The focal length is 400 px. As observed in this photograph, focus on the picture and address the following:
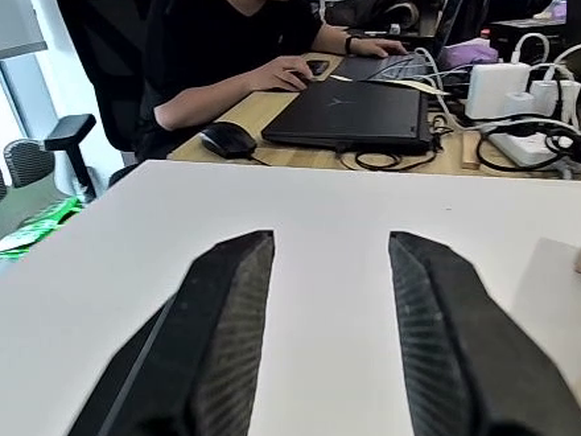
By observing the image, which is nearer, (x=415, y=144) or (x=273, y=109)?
(x=415, y=144)

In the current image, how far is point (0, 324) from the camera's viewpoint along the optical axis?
33.0 centimetres

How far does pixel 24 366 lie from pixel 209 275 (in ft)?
0.948

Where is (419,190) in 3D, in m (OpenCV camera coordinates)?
(0.155, -0.033, 0.467)

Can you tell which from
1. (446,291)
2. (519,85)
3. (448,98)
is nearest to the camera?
(446,291)

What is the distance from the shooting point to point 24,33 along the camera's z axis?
4.995 feet

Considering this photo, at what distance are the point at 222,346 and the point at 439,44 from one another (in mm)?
1075

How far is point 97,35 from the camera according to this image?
1264 mm

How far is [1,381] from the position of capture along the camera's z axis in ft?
0.929

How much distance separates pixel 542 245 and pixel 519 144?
8.48 inches

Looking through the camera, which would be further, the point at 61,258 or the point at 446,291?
the point at 61,258

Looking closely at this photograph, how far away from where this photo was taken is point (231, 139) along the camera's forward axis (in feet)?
1.988

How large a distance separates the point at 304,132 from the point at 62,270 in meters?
0.372

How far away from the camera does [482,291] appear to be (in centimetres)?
6.5

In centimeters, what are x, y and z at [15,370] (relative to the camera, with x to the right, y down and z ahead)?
(-18.5, 10.4, 29.0)

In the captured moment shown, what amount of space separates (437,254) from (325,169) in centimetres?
46.7

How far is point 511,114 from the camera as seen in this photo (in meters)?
0.569

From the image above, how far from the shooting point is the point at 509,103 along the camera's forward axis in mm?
562

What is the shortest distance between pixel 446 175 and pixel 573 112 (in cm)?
21.4

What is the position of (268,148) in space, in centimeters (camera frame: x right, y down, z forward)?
(-3.3, -10.8, 63.6)

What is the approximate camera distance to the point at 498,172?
505 mm

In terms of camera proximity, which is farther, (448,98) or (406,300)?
(448,98)

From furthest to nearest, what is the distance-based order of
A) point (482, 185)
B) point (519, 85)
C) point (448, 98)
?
point (448, 98), point (519, 85), point (482, 185)
